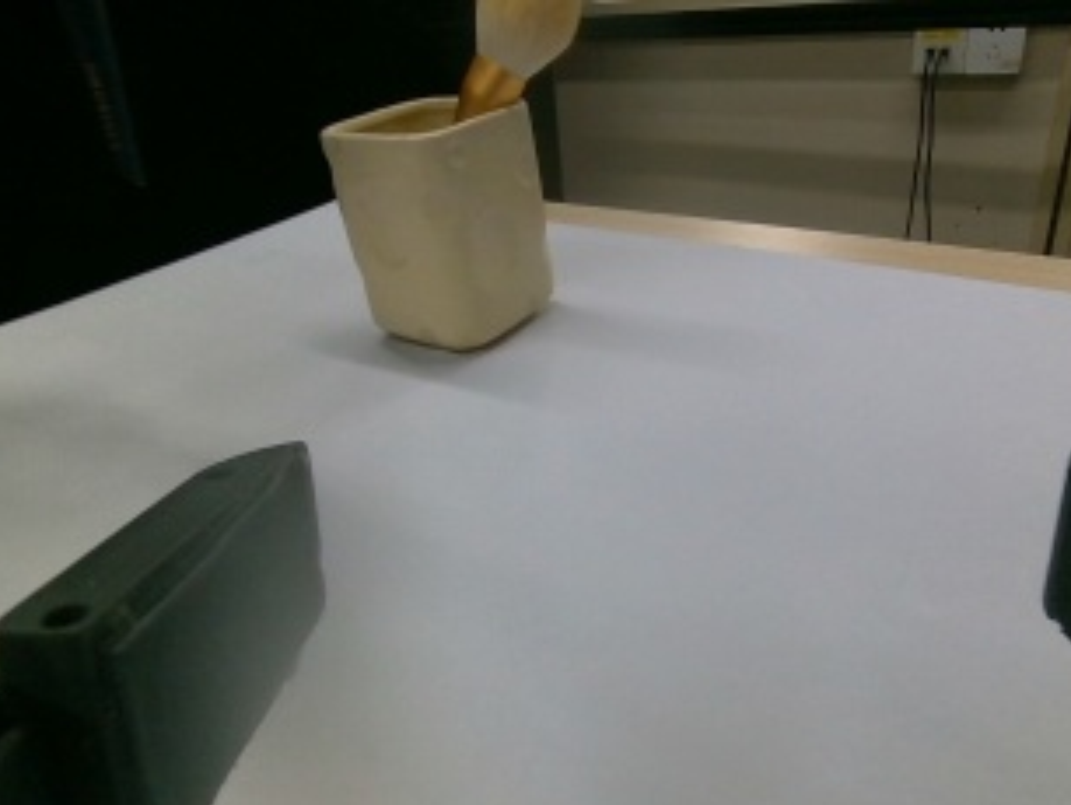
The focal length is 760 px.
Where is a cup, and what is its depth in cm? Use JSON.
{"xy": [435, 180], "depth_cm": 33.5}
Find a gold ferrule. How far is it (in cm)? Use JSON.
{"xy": [491, 92], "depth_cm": 35.9}
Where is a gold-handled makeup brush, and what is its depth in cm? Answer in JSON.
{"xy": [526, 50], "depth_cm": 34.6}
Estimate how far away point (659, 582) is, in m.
0.236
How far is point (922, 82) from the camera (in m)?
1.312
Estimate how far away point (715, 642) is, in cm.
21.3
